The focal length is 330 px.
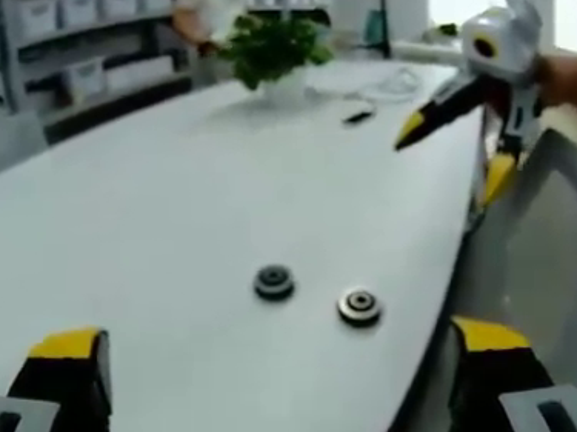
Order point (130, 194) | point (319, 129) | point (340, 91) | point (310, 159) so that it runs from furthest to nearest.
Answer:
point (340, 91), point (319, 129), point (310, 159), point (130, 194)

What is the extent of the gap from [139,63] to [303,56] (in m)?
2.077

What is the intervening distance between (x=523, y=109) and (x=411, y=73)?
4.476 feet

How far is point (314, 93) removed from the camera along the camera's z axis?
1.160m

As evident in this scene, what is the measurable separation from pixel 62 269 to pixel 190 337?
24.7 cm

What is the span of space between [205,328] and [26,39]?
216.2 cm

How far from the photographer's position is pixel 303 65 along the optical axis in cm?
93.6

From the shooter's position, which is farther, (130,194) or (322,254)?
(130,194)

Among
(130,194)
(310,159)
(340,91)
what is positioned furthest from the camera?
(340,91)

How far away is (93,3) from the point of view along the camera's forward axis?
5.240ft

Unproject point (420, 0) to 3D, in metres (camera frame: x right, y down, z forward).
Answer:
(2.068, -3.181, 3.877)

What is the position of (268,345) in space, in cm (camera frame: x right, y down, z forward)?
(-1.8, 12.6, 30.0)

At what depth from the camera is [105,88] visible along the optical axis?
83.73 inches

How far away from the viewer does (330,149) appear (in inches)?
27.26

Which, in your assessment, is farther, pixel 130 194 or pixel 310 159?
pixel 310 159

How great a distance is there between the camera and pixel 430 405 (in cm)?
23.1

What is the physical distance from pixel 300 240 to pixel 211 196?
0.201 m

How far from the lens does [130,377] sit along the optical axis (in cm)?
26.2

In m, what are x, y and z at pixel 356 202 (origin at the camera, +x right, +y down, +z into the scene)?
(0.106, -0.021, 0.507)

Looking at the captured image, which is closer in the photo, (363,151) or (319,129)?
(363,151)

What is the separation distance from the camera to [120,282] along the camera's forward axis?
1.231 feet

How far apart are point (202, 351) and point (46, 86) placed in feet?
8.963

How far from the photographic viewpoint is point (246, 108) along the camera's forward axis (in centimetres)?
105.2
